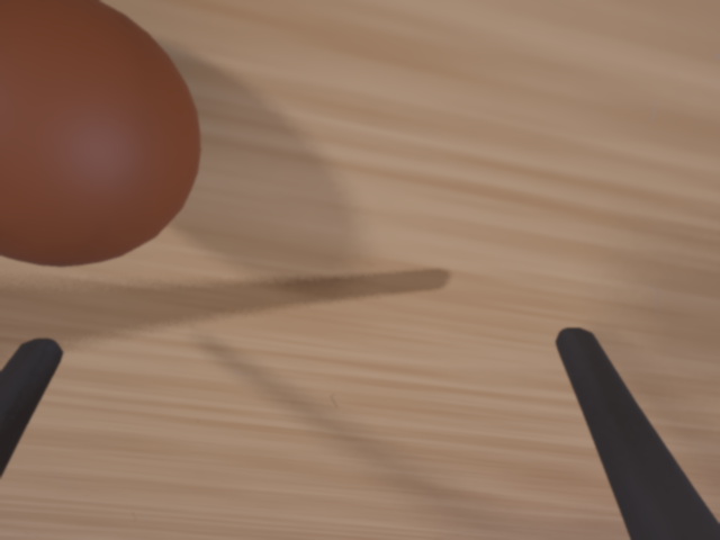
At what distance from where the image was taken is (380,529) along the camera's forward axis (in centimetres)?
27.8

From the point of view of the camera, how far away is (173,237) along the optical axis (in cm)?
11.7

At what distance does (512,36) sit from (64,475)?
0.250m

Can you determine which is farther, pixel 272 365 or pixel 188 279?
pixel 272 365

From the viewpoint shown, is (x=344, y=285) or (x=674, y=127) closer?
(x=674, y=127)

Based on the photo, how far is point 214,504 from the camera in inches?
9.83

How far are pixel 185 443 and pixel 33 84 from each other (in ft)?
0.565

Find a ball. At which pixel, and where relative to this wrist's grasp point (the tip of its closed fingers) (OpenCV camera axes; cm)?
(88, 134), offset (-2.2, -3.2, -4.8)

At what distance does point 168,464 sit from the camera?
0.213 m

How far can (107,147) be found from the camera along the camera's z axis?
0.061 meters

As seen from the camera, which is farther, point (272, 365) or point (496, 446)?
point (496, 446)

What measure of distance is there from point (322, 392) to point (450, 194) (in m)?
0.090

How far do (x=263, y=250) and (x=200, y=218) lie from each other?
16 mm

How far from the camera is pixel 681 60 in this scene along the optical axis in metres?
0.085

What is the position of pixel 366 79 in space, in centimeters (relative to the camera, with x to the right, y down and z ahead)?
(0.1, -3.4, 8.8)

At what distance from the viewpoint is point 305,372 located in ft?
0.523

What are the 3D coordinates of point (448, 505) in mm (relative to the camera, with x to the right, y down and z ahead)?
(45, 119, 249)

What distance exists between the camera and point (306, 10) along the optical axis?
0.080m
